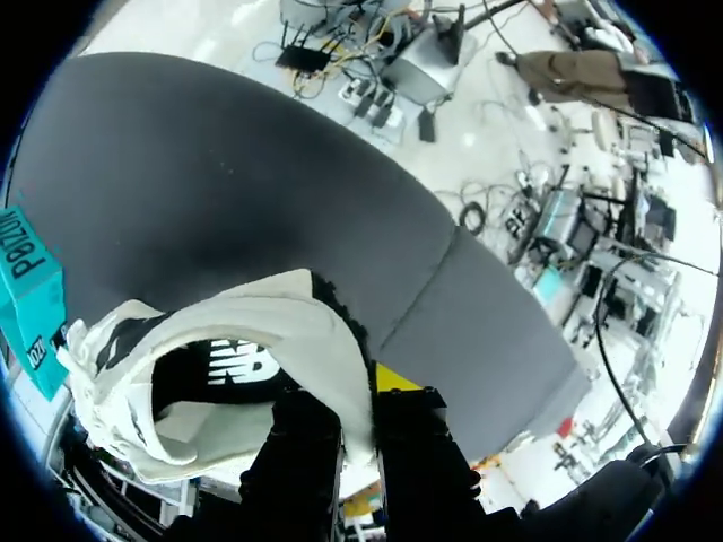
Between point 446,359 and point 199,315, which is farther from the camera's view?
point 446,359

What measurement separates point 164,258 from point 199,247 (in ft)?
0.20

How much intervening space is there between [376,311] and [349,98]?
2.782ft

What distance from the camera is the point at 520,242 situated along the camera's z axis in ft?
4.40

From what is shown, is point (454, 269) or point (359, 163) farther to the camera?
point (454, 269)

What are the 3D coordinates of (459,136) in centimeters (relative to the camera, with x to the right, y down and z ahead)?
(51.2, -74.8, 102.9)

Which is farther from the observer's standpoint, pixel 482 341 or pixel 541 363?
pixel 541 363

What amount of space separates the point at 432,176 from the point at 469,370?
3.072 feet

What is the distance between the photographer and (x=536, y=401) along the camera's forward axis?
2.507ft

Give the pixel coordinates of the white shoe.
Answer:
(216,361)

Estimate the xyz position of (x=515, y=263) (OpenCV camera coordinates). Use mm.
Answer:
(1019, -91, 1352)

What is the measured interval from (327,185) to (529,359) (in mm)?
712

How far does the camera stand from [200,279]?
25.9 centimetres

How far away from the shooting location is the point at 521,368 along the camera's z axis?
0.56 metres

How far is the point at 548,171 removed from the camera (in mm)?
1274

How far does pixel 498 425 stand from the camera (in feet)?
2.29

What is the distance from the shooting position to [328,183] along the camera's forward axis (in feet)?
0.87

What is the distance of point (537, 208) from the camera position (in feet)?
4.17
